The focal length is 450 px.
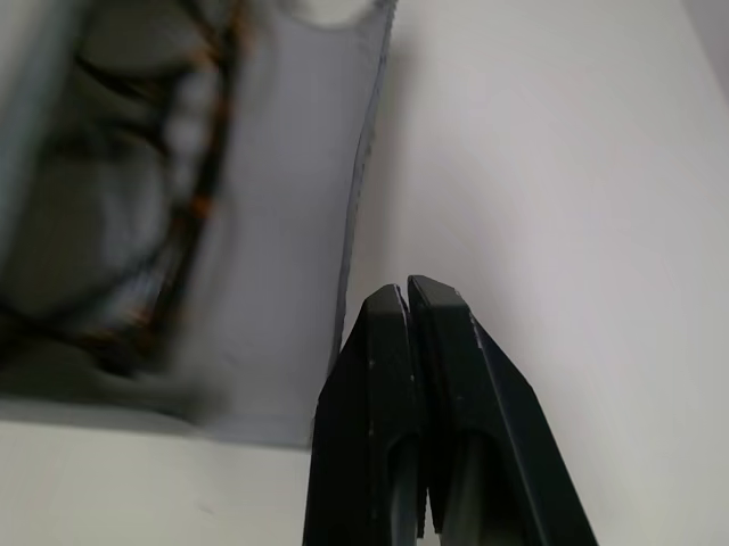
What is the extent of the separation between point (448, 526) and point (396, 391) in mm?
22

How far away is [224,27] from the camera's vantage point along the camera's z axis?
0.499ft

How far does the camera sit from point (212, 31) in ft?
0.490

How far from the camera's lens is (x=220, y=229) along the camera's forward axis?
131 millimetres

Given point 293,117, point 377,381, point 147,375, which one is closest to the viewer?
point 377,381

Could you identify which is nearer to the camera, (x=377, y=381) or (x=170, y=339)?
(x=377, y=381)

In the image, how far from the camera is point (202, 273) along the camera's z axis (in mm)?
125

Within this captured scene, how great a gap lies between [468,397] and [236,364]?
0.072 metres

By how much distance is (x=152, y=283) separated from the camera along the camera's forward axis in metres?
0.119

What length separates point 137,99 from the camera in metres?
0.135

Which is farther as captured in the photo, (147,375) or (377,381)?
(147,375)

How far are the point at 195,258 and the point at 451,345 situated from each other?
8.5 cm

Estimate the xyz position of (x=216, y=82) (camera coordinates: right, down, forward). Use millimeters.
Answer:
(-46, -62, 147)

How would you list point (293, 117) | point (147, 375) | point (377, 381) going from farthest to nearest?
1. point (293, 117)
2. point (147, 375)
3. point (377, 381)

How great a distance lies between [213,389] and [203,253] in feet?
0.127

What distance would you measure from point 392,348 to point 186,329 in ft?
0.230

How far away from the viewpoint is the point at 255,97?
0.151 metres

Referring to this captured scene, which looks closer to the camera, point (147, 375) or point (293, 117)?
point (147, 375)

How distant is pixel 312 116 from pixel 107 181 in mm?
68

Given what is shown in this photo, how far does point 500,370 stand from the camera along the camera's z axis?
2.64 inches

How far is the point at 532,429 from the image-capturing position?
0.060 m

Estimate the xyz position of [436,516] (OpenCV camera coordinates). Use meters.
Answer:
(0.012, 0.036, 0.066)

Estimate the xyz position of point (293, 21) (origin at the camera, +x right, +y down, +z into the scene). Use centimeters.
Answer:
(-2.4, -9.4, 16.8)
